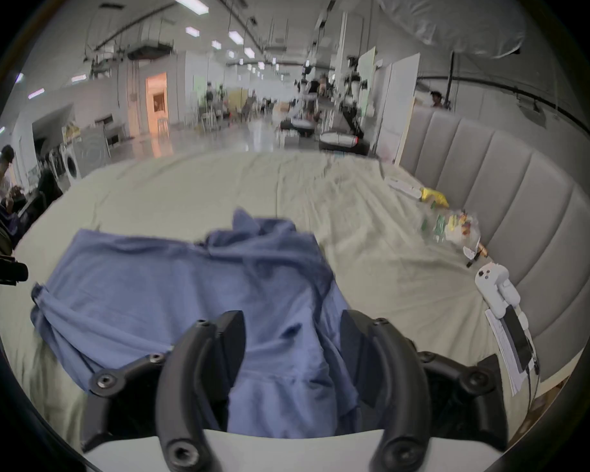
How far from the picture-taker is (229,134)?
3.704 metres

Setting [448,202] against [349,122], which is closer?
[448,202]

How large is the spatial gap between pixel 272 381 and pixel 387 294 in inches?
8.10

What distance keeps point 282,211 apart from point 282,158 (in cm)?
39.8

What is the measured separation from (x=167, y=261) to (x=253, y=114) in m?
6.532

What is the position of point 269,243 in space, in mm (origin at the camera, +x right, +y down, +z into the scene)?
(-36, 11, 261)

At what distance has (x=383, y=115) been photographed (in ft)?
7.914

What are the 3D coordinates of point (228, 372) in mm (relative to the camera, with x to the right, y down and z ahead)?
(-35, 71, 73)

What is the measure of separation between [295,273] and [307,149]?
285.8 cm

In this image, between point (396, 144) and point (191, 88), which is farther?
point (191, 88)

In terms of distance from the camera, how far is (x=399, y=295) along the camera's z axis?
25.1cm

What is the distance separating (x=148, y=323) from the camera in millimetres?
176

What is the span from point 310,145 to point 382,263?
10.217 feet

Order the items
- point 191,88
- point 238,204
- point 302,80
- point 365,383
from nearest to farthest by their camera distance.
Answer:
point 365,383
point 238,204
point 302,80
point 191,88

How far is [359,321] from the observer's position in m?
0.092

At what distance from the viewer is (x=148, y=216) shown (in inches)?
13.55

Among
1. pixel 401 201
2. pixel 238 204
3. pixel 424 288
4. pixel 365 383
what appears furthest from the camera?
pixel 401 201

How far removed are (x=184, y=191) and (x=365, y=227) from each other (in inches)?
18.82

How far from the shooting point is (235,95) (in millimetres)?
4700

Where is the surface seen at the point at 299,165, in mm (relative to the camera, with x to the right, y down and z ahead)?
(17, -261, 640)

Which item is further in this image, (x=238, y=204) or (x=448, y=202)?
(x=448, y=202)

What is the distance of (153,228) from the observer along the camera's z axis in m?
0.317

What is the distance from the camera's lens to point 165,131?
449.7 centimetres
